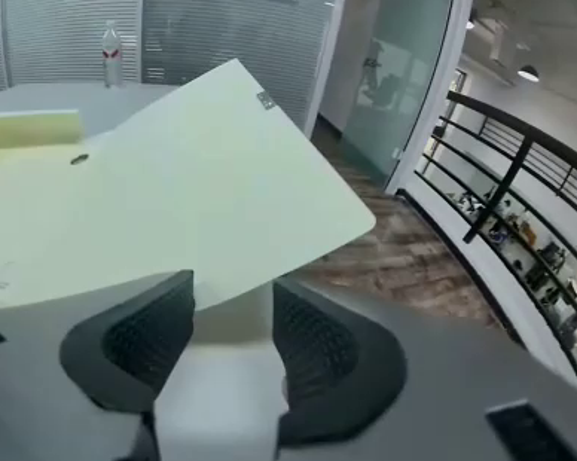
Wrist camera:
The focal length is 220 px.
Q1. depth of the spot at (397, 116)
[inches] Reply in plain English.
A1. The camera sees the spot at (397, 116) at a depth of 61.3 inches.

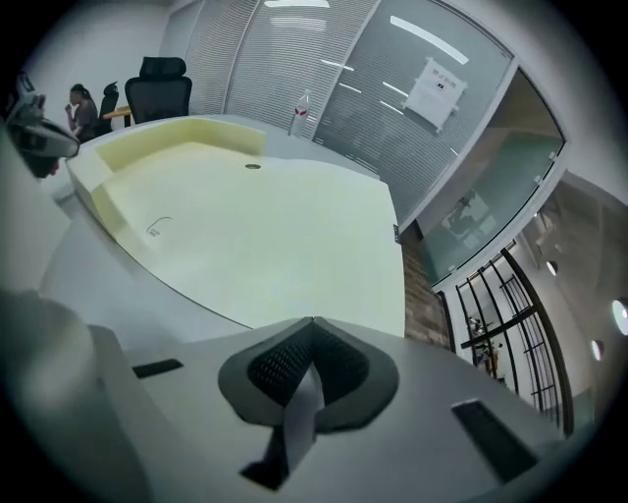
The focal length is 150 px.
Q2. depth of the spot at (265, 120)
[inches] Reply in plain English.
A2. The camera sees the spot at (265, 120) at a depth of 41.6 inches.

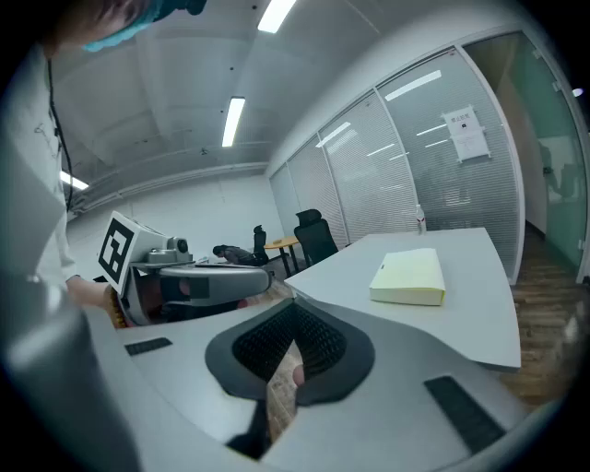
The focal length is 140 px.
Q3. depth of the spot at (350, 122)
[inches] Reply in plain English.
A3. The camera sees the spot at (350, 122) at a depth of 57.9 inches.

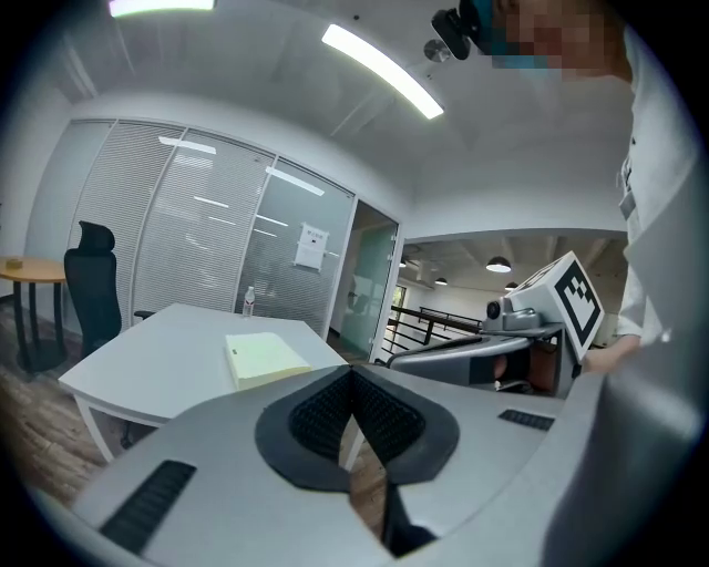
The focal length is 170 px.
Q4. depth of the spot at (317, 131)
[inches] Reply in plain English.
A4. The camera sees the spot at (317, 131) at a depth of 67.3 inches.

